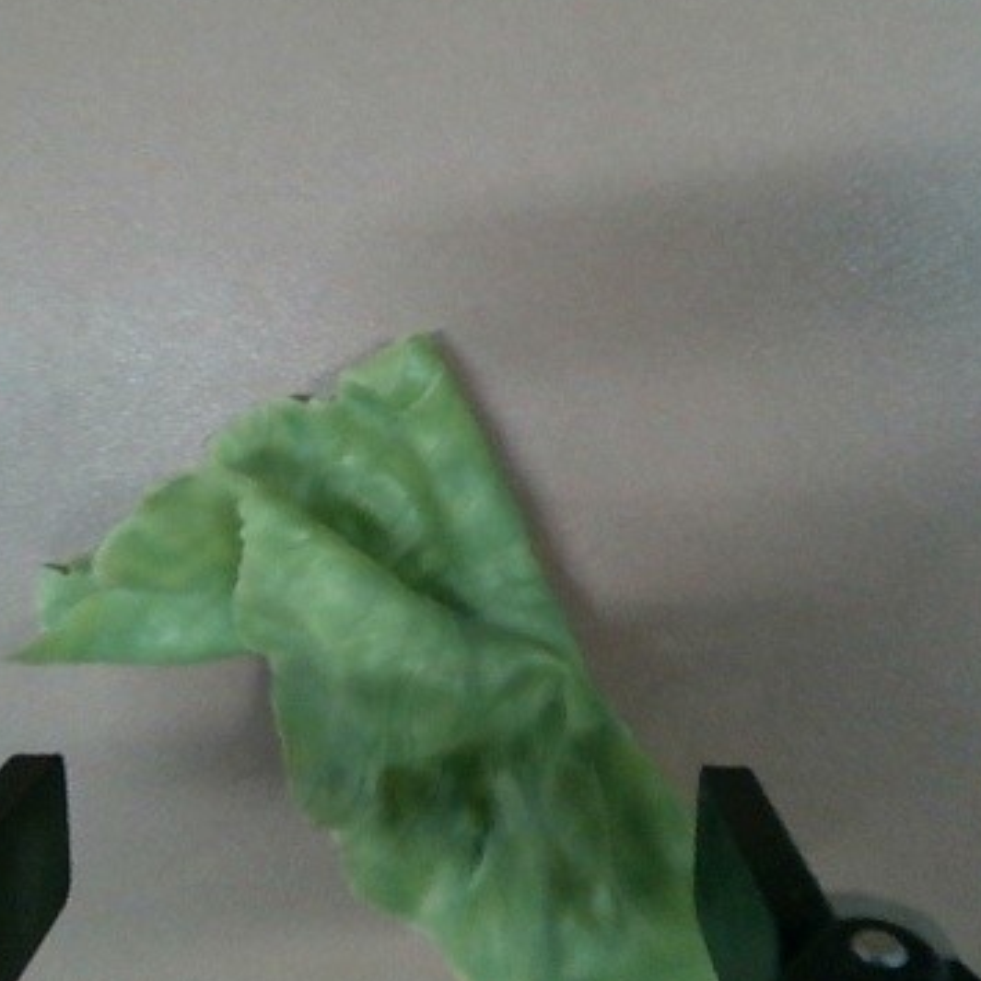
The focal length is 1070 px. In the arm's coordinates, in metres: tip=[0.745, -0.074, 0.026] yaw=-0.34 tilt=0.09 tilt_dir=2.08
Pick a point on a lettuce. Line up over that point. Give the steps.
Lettuce: pixel (388, 681)
Where the gripper would land: (390, 795)
Gap right in the image ≈ 0.000 m
Gap up in the image ≈ 0.020 m
Image right, in the arm's axes = (cos(yaw), sin(yaw)) = (cos(-0.34), sin(-0.34)) = (0.943, -0.333)
Image up, in the arm's axes = (-sin(yaw), cos(yaw)) = (0.333, 0.943)
Move = gap right · image right + gap up · image up = 0.000 · (0.943, -0.333) + 0.020 · (0.333, 0.943) = (0.007, 0.019) m
New position = tip + move = (0.745, -0.074) + (0.007, 0.019) = (0.752, -0.055) m
Distance to move = √(0.007² + 0.019²) = 0.02025 m
Lined up before moving (within 0.02 m)? 0.02025 ≥ 0.02, so no
